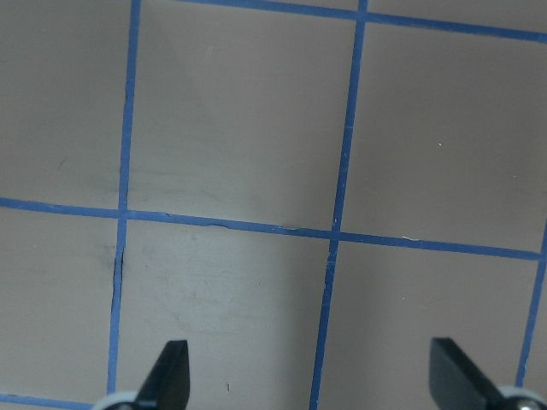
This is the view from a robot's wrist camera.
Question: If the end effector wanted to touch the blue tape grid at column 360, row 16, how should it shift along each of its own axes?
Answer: right 3.0 in, up 9.1 in, forward 11.2 in

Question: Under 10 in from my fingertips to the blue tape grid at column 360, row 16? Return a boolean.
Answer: false

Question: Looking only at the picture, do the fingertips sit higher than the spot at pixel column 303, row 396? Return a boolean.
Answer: true

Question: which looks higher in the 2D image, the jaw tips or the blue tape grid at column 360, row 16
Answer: the blue tape grid at column 360, row 16

